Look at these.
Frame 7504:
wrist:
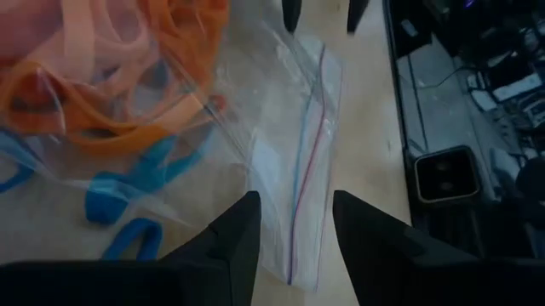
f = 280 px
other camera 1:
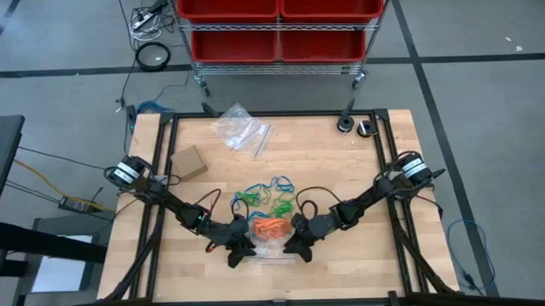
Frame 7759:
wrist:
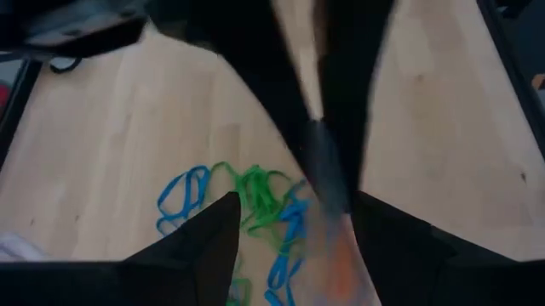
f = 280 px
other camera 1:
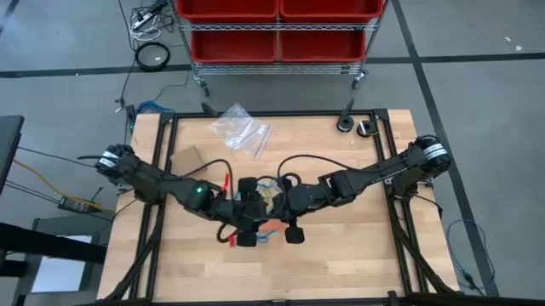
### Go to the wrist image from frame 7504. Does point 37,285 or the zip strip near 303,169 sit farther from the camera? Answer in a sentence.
From the camera's viewpoint, the farther of point 37,285 and the zip strip near 303,169 is the zip strip near 303,169.

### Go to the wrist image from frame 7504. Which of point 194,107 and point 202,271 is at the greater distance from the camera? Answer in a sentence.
In terms of distance to the camera, between point 194,107 and point 202,271 the larger belongs to point 194,107.

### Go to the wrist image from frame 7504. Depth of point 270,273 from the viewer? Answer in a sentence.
The distance between the lens and point 270,273 is 4.7 in.

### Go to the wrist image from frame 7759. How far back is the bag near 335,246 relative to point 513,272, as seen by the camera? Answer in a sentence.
The additional distance from the camera to the bag near 335,246, beyond point 513,272, is 9.8 in.

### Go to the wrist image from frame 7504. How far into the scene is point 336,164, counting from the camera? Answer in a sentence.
Point 336,164 is at a depth of 7.1 in.

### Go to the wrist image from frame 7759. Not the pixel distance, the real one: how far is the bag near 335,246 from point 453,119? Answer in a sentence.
The direct distance between the bag near 335,246 and point 453,119 works out to 8.0 in.

